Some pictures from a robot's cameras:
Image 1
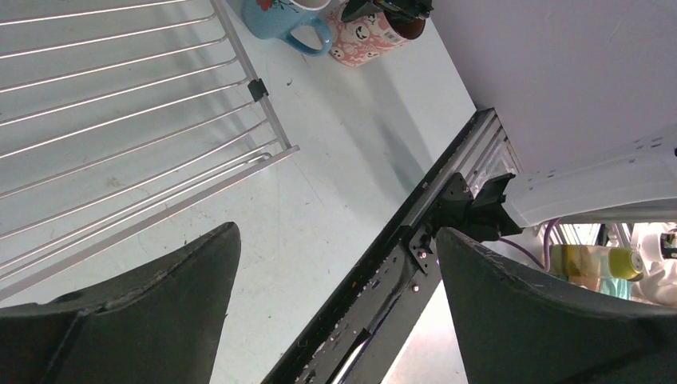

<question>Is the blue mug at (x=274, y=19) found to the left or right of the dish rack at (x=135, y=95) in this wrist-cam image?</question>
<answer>right</answer>
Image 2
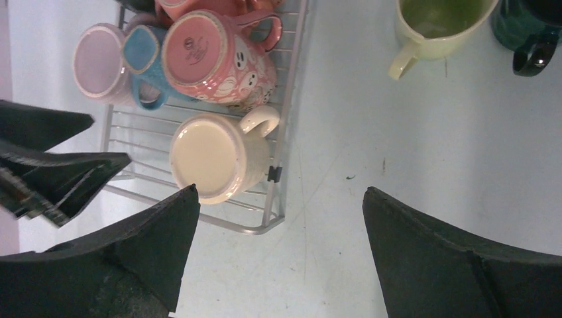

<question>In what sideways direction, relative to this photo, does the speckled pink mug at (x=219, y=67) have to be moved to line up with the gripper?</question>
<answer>right</answer>
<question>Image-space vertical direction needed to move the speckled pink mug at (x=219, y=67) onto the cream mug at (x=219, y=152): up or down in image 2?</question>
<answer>down</answer>
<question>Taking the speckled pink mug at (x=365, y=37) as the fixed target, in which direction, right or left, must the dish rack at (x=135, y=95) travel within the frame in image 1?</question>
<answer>right</answer>
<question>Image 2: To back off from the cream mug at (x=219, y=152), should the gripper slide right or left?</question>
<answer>right</answer>
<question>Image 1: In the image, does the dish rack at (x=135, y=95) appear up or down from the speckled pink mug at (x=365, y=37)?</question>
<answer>down</answer>
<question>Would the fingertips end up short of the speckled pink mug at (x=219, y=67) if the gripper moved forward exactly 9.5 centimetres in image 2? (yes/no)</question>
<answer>yes</answer>
